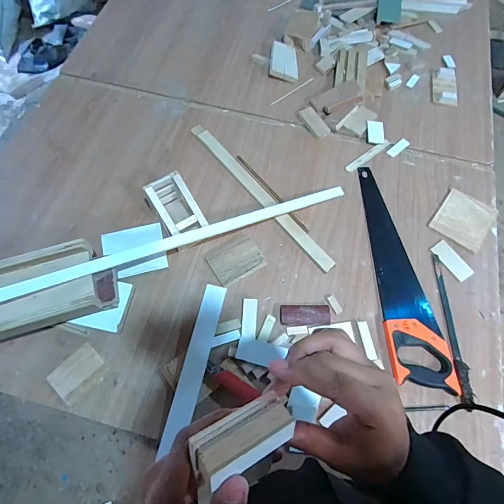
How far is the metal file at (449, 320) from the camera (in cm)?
70.7
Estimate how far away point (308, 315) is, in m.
0.688
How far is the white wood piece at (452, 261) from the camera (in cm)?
77.6
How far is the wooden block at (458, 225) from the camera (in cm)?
81.7
